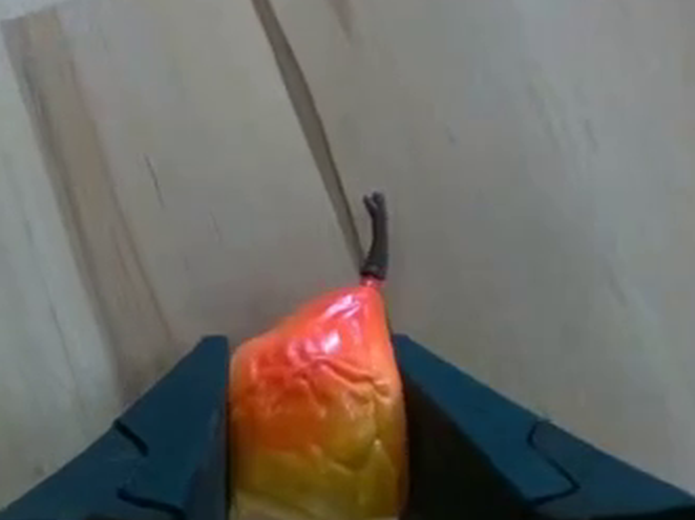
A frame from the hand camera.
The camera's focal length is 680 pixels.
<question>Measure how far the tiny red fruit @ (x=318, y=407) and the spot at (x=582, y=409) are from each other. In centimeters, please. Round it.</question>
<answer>5 centimeters</answer>
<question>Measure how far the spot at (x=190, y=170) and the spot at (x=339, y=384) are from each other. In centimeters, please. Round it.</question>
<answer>5 centimeters</answer>
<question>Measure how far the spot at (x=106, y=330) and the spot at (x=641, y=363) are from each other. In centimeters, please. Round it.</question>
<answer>9 centimeters</answer>
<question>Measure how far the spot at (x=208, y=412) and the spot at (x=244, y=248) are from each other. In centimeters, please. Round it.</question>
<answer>4 centimeters</answer>
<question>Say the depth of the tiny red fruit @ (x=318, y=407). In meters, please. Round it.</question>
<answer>0.08 meters</answer>
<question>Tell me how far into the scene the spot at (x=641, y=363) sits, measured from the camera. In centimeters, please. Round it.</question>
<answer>12 centimeters</answer>
